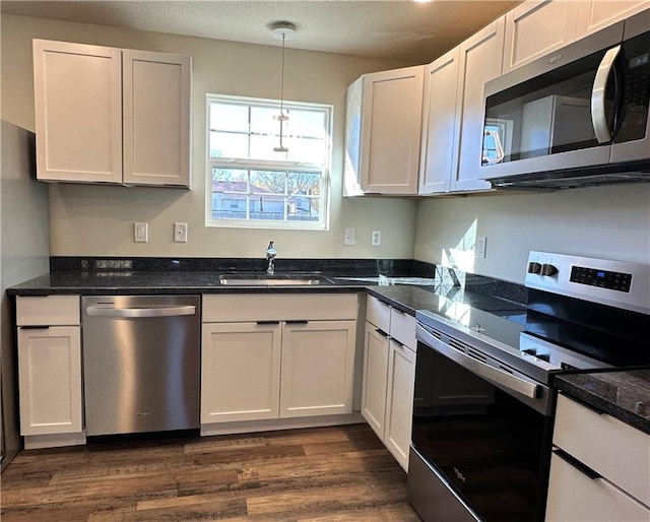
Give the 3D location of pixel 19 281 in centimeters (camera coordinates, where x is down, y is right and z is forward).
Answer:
(11, -154, 226)

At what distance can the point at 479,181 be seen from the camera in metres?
2.03

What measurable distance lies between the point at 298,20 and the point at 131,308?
1.81 meters

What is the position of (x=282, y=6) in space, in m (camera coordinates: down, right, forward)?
(-1.34, -0.22, 2.35)

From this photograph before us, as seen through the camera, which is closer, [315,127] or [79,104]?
[79,104]

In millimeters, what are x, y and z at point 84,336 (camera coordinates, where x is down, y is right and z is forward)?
(383, -1216, 2258)

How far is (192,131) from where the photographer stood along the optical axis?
283 centimetres

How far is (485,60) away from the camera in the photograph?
6.61ft

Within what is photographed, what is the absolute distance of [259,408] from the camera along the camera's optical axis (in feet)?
8.30

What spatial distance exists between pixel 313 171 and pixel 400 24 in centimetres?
105

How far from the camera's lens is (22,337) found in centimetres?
218

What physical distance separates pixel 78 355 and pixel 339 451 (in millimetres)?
1449

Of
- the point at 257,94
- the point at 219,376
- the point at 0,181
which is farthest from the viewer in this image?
the point at 257,94

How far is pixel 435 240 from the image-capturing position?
302 centimetres

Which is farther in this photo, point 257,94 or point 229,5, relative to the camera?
point 257,94

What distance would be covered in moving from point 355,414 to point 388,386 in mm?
628

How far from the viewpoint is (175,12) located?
8.07ft

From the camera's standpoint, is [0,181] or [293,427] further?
[293,427]

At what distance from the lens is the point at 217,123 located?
116 inches

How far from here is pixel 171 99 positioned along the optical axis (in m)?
2.49

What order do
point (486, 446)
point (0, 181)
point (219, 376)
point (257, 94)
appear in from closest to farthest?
point (486, 446) < point (0, 181) < point (219, 376) < point (257, 94)

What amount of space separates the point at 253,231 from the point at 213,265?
35 cm

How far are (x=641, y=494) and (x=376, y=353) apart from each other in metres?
1.53
